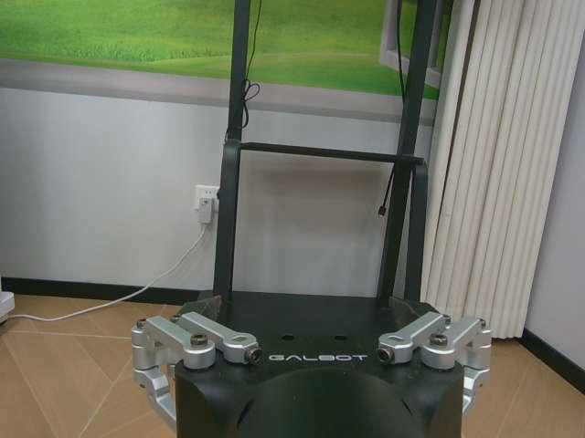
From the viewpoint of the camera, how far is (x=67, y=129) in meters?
1.132

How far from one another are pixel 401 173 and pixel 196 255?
72.8 cm

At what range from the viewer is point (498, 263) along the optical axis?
1.128 m

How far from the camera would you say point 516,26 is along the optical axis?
0.993m

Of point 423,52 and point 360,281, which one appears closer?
point 423,52

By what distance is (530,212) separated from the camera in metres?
1.097

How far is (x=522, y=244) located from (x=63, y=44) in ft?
5.073

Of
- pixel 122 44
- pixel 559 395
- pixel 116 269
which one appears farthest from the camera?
pixel 116 269

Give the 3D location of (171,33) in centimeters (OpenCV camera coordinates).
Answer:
(-35.6, -57.7, 108.6)

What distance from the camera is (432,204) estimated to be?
1099mm

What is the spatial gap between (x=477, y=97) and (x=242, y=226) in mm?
822

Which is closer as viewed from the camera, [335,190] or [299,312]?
[299,312]

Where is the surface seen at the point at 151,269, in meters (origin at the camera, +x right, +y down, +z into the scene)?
(-0.476, 0.168, 1.245)

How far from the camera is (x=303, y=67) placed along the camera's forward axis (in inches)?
44.32

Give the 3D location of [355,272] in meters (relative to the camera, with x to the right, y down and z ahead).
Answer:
(0.240, 0.181, 1.279)

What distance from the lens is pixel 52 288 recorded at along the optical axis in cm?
123.6

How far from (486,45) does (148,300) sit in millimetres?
1333

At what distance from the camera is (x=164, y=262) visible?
4.072 ft

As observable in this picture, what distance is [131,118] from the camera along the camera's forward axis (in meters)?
1.134

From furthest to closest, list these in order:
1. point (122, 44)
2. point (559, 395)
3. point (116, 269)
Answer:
1. point (116, 269)
2. point (122, 44)
3. point (559, 395)

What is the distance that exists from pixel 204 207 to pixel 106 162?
1.149 feet

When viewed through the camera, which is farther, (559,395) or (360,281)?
(360,281)

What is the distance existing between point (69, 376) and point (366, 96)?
1.146 metres
